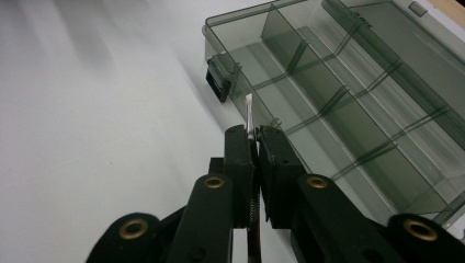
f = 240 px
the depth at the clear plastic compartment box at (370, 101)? Somewhere near 220 millimetres.
